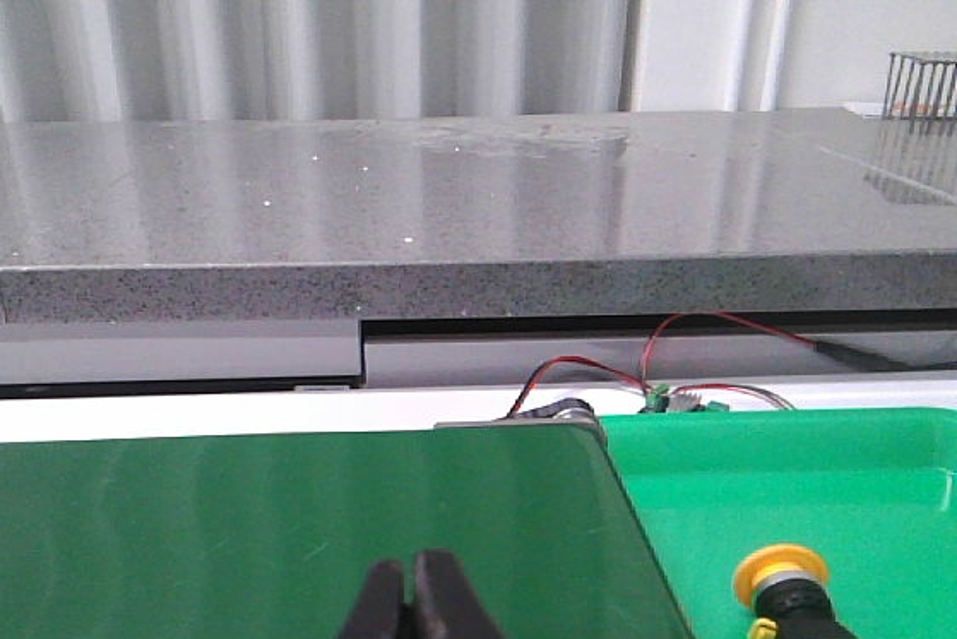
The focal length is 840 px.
Prompt: If the camera panned left, would the green conveyor belt at 238,550's distance from the centre of the view grow?
Response: No

Prompt: If arms enter from the left and right edges of the photo and the nearer arm always does the grasp, should the left arm take the green tray at 891,495?
Response: No

Prompt: With pixel columns counted from the left edge, is the centre column minus the green conveyor belt at 238,550's column positive or negative?
Response: Positive

